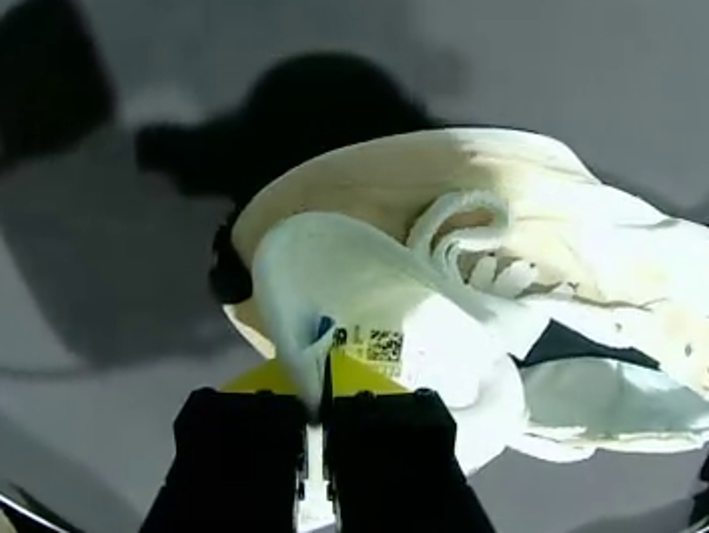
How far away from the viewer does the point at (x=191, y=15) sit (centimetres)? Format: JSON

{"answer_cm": 14.0}

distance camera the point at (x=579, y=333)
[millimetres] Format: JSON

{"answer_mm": 184}

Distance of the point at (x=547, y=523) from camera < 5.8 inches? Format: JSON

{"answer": false}

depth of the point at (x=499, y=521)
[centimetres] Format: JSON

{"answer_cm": 26.8}

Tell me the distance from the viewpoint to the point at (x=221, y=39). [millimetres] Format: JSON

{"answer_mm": 145}

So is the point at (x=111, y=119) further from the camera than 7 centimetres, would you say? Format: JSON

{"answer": true}

